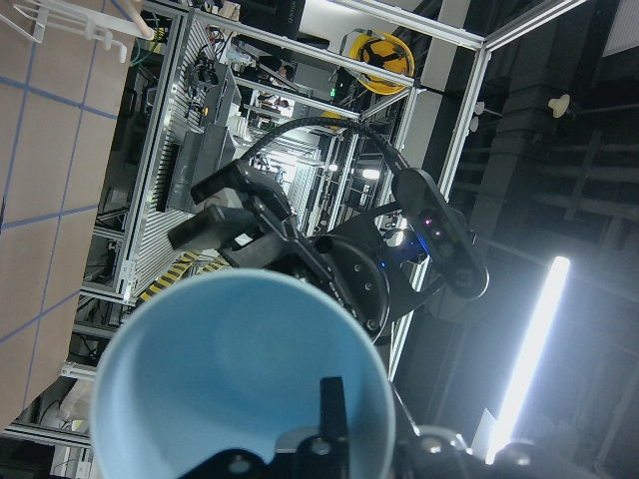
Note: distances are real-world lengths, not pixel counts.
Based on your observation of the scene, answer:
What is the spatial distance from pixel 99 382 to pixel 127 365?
13 millimetres

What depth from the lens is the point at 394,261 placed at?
12.53 inches

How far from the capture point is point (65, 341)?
4.166 ft

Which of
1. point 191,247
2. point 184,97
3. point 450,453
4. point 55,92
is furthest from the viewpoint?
point 184,97

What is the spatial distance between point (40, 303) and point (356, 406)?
1.099 m

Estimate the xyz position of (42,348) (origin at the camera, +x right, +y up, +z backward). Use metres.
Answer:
(-0.679, -0.261, -1.120)

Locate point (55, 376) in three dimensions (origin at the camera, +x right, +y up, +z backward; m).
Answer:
(-0.727, -0.369, -1.258)

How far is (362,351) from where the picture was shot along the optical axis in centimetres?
14.7

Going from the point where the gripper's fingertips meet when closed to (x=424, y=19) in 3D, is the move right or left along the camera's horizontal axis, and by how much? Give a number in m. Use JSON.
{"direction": "right", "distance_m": 0.267}

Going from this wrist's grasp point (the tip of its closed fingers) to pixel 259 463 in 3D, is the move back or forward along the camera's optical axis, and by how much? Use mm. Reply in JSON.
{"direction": "back", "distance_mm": 54}

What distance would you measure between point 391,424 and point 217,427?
0.261 feet

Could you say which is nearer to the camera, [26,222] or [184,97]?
[26,222]

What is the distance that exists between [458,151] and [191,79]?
1.229 metres

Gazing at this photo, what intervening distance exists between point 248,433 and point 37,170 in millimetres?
885

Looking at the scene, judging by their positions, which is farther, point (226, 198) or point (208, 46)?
point (208, 46)

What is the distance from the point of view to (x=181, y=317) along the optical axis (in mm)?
157

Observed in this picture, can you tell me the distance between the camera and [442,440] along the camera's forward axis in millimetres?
114

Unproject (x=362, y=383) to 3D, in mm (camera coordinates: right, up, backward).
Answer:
(13, -47, -151)

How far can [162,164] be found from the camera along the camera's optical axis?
1908 mm

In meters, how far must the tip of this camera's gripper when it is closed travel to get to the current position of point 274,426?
0.041

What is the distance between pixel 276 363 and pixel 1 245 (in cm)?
83.3

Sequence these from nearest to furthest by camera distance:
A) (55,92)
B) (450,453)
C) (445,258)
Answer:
1. (450,453)
2. (445,258)
3. (55,92)

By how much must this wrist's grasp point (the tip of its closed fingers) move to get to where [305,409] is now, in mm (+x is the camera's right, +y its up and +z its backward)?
(-19, -9, -22)

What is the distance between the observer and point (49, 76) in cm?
82.6

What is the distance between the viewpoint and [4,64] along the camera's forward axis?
0.687 m

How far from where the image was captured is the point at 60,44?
83.3 cm
